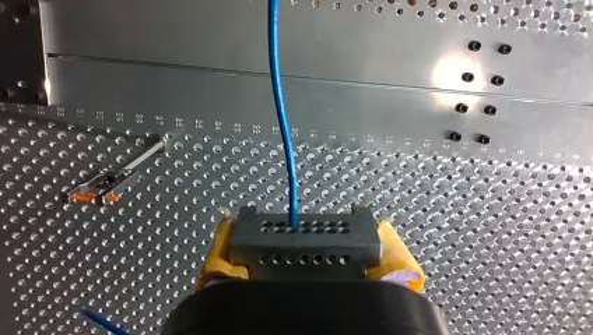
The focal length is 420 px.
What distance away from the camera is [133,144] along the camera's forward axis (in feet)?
1.449

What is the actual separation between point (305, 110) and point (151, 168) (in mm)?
175

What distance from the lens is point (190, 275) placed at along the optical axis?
0.490m

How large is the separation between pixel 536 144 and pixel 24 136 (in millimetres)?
533

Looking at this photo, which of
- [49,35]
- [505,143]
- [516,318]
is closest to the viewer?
[49,35]

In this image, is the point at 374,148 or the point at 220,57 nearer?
the point at 220,57

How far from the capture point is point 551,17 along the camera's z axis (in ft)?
1.327

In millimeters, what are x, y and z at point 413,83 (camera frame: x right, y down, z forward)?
(115, -97, 423)

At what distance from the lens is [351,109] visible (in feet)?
1.415

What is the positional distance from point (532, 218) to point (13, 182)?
1.863 ft

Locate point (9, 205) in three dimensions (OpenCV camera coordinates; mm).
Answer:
(-316, 29, 461)

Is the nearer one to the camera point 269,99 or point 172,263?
point 269,99

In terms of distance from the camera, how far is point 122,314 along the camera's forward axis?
0.506 meters

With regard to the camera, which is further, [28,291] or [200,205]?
[28,291]

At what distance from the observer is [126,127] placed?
436mm

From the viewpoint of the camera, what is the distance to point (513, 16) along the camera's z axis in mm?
404

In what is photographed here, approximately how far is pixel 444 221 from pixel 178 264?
1.005 ft

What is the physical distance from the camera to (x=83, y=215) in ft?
1.529

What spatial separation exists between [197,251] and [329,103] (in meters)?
0.223

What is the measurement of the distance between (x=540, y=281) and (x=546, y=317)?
5.3 cm

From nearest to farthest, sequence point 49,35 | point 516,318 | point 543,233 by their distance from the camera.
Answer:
1. point 49,35
2. point 543,233
3. point 516,318

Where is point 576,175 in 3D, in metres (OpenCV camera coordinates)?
(0.300, -0.004, 0.455)

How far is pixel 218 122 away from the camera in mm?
435
